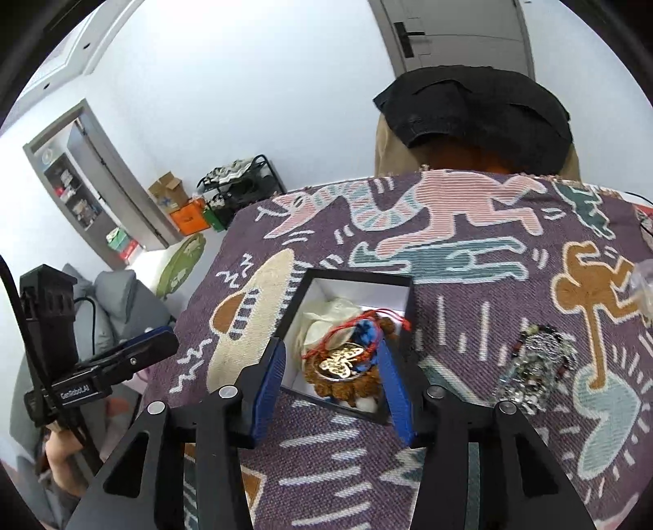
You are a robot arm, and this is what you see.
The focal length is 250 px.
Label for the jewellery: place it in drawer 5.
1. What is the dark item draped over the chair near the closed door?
It is a black garment, such as a jacket.
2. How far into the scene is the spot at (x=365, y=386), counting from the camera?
18.5 cm.
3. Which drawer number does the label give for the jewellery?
Drawer 5
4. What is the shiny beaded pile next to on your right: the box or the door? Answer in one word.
Box
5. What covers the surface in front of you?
It is covered by a purple woven cloth with colourful animal and figure designs.
